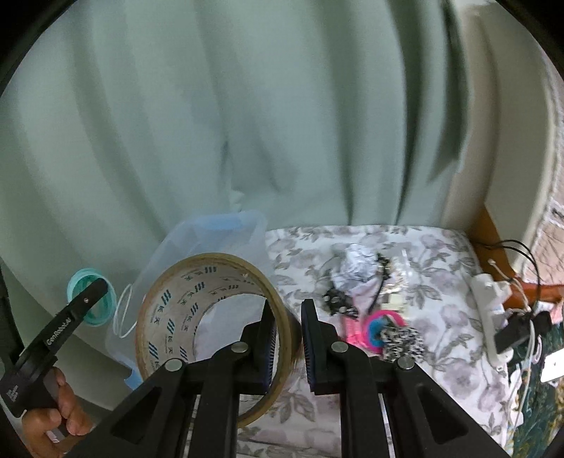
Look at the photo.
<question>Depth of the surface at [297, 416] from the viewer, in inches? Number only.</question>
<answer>9.7</answer>
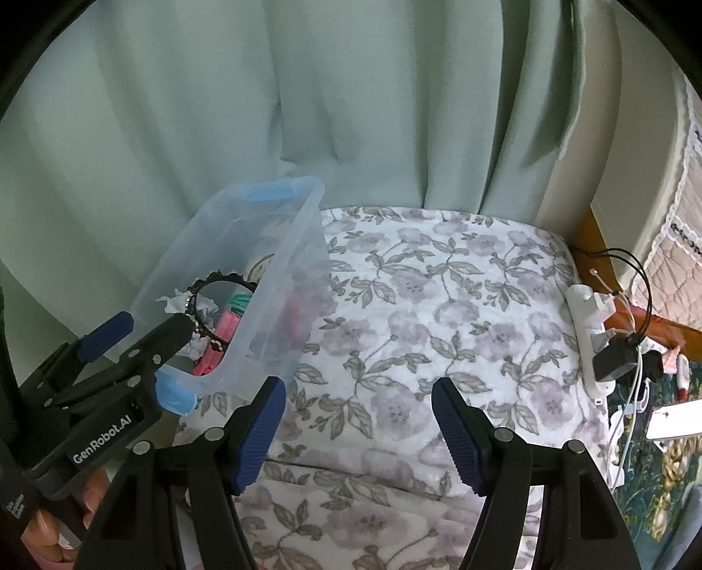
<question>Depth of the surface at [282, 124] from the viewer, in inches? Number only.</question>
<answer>15.4</answer>
